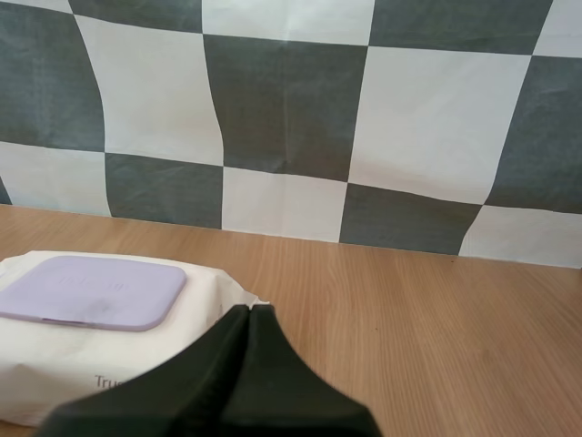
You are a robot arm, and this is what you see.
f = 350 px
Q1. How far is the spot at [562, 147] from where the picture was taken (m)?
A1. 0.370 m, roughly.

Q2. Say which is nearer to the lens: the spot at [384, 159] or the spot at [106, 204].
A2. It's the spot at [384, 159].

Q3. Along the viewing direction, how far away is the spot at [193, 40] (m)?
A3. Somewhere near 0.349 m.

